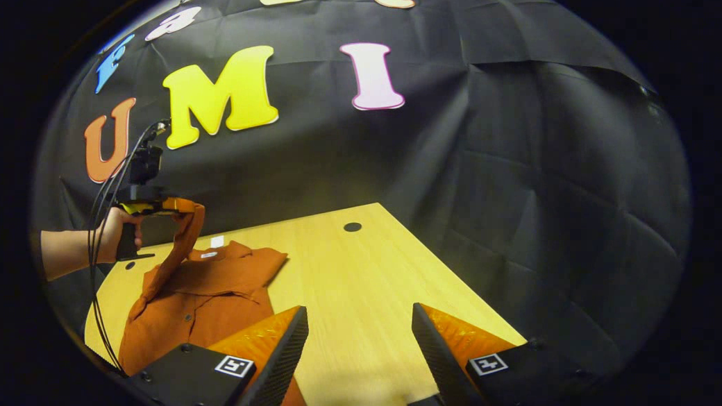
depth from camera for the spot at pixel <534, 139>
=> I'd say 51.3 centimetres.
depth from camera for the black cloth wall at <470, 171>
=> I'd say 77.3 centimetres.
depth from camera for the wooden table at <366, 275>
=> I'd say 44.3 centimetres.
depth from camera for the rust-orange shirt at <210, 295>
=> I'd say 36.6 centimetres.
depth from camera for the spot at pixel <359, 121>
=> I'd say 64.4 centimetres.
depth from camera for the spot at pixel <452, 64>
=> I'd say 62.8 centimetres.
